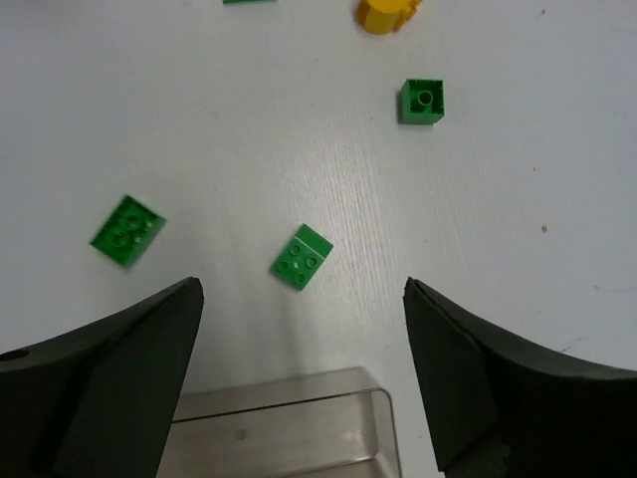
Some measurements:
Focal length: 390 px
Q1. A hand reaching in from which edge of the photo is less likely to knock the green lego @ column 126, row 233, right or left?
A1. right

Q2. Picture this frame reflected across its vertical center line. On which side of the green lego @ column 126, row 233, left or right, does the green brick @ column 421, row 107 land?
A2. left

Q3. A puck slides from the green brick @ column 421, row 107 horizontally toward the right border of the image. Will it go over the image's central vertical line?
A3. no

